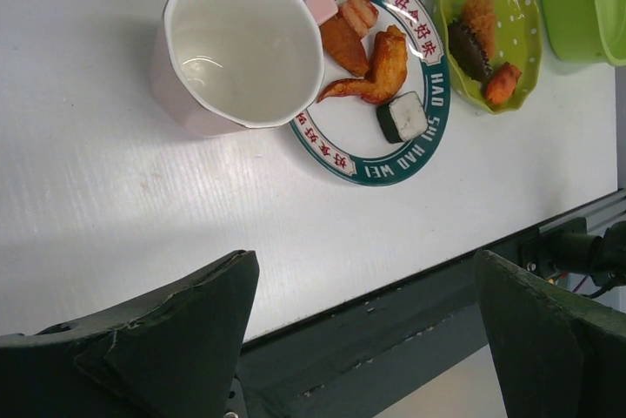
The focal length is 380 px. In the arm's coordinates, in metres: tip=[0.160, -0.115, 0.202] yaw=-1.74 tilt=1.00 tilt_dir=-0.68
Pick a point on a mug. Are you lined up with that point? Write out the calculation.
Mug: pixel (238, 54)
Spot straight below the gripper: (224, 225)
Error right in the picture ≈ -0.001 m
Error up in the picture ≈ 0.121 m
Picture right, in the arm's axes = (cos(yaw), sin(yaw)) = (cos(-1.74), sin(-1.74)) = (-0.168, -0.986)
Picture up, in the arm's axes = (-sin(yaw), cos(yaw)) = (0.986, -0.168)
Move = error right × picture right + error up × picture up = -0.001 × (-0.168, -0.986) + 0.121 × (0.986, -0.168) = (0.119, -0.019) m
Goal = tip + move = (0.160, -0.115) + (0.119, -0.019) = (0.279, -0.134) m
Distance to move = √(0.119² + (-0.019)²) = 0.121 m
Lined up (within 0.02 m)? 0.121 ≥ 0.02, so no
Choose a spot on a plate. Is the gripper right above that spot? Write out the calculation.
Plate: pixel (338, 131)
Spot straight below the gripper: (224, 225)
Error right in the picture ≈ 0.105 m
Error up in the picture ≈ 0.083 m
Picture right, in the arm's axes = (cos(yaw), sin(yaw)) = (cos(-1.74), sin(-1.74)) = (-0.168, -0.986)
Picture up, in the arm's axes = (-sin(yaw), cos(yaw)) = (0.986, -0.168)
Move = error right × picture right + error up × picture up = 0.105 × (-0.168, -0.986) + 0.083 × (0.986, -0.168) = (0.064, -0.117) m
Goal = tip + move = (0.160, -0.115) + (0.064, -0.117) = (0.224, -0.232) m
Distance to move = √(0.064² + (-0.117)²) = 0.133 m
Lined up (within 0.02 m)? 0.133 ≥ 0.02, so no
